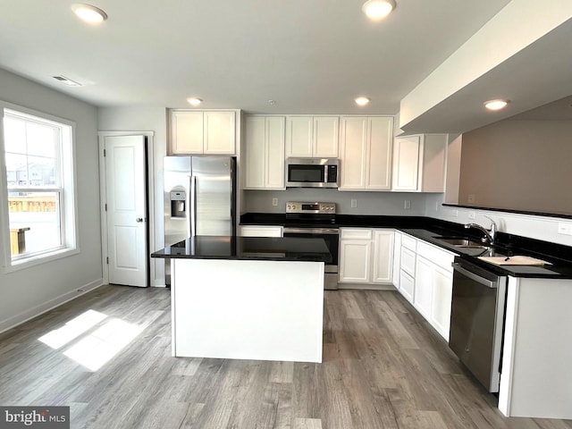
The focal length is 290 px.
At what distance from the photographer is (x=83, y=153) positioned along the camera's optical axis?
3.73 meters

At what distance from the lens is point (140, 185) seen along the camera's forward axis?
155 inches

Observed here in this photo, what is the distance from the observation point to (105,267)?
13.5 ft

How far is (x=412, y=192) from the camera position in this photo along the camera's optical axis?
171 inches

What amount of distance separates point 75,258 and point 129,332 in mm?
1566

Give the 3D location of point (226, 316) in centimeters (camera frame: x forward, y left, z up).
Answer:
(229, 46, -80)

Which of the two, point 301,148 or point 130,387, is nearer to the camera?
point 130,387

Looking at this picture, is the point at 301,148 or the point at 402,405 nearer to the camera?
the point at 402,405

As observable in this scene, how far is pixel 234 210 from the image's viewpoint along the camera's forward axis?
3.96 meters

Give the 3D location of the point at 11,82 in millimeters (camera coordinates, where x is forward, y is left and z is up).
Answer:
(2791, 2621, 1257)

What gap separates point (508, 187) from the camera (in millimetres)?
4387

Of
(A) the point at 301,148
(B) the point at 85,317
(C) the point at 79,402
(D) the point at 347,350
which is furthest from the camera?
(A) the point at 301,148

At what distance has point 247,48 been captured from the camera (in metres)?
2.24

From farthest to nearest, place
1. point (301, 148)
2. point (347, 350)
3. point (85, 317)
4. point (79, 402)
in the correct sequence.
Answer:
point (301, 148), point (85, 317), point (347, 350), point (79, 402)

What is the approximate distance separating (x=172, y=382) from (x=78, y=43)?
101 inches

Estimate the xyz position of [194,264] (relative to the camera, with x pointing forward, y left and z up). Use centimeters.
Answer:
(225, 71, -38)

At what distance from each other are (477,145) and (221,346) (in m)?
4.42

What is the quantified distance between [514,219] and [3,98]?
15.7 feet

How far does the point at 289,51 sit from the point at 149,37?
1.01 meters

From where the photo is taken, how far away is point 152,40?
2.13 m

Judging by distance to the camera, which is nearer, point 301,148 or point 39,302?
point 39,302

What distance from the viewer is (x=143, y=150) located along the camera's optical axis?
3.89 metres

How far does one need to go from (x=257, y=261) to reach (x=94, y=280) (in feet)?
9.84
